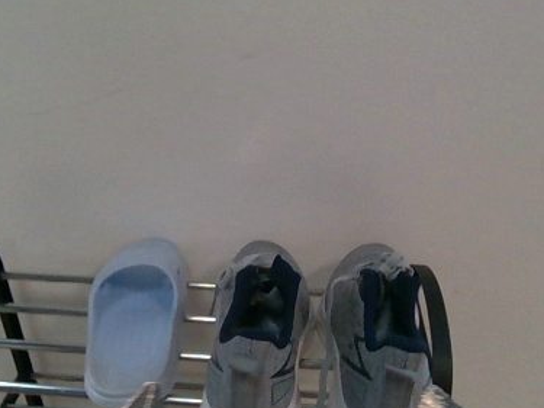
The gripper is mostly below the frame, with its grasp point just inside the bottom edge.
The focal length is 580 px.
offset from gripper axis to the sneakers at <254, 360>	0.4 centimeters left; 18.6 centimeters down
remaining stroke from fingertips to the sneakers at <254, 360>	24.4 centimeters
